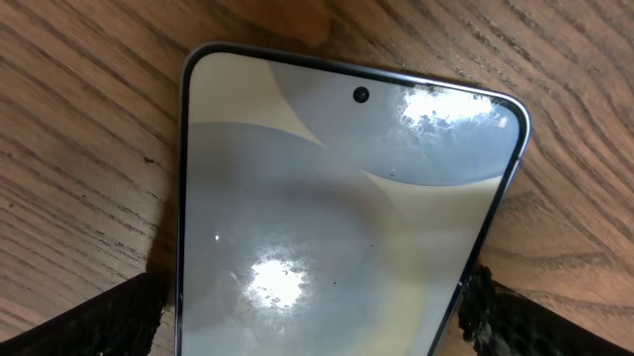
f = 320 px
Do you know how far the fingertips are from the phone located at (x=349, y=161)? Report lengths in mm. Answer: 42 mm.
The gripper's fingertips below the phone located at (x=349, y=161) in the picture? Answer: Yes.
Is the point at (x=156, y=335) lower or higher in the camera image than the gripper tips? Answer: Lower.
